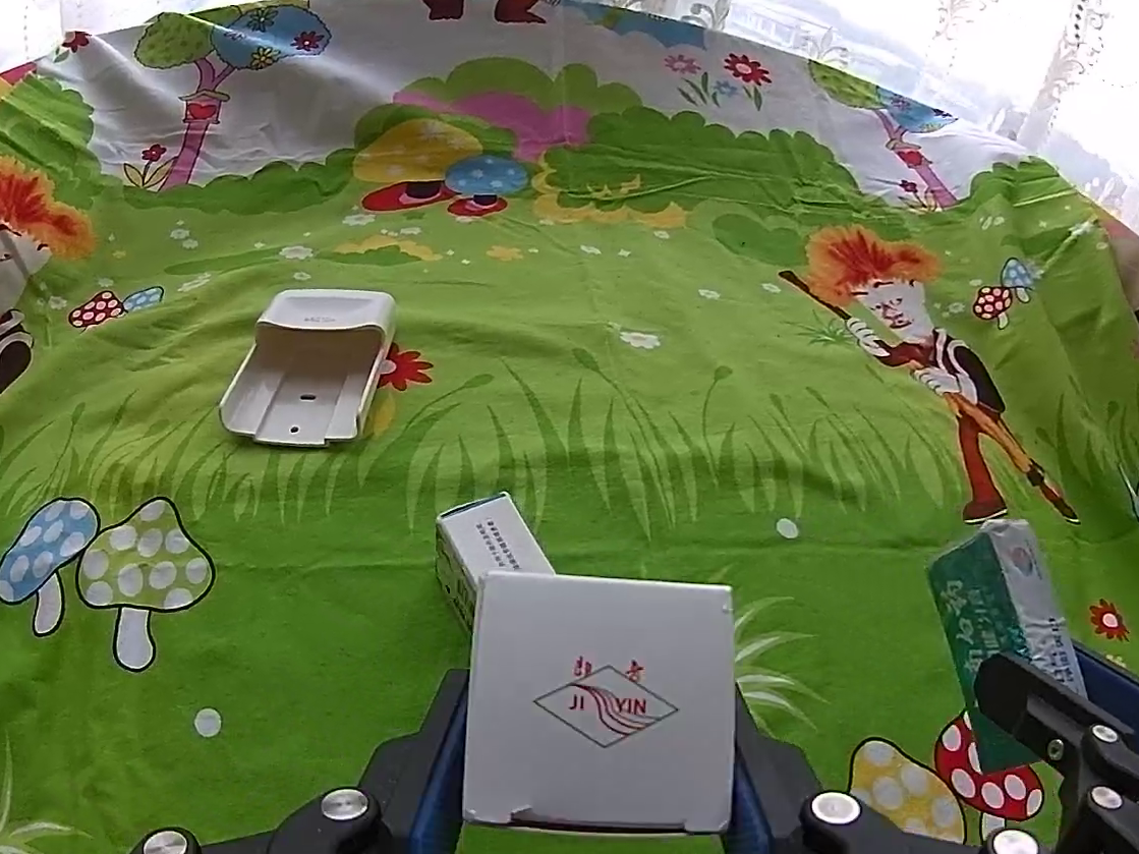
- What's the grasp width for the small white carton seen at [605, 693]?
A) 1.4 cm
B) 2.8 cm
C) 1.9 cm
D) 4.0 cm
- D) 4.0 cm
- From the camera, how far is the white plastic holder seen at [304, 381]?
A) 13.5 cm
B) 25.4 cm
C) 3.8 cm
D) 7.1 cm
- B) 25.4 cm
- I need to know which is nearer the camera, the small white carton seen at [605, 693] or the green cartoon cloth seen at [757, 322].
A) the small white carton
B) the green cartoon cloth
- A) the small white carton
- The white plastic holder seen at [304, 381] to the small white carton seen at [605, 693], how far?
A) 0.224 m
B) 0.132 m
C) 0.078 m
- A) 0.224 m
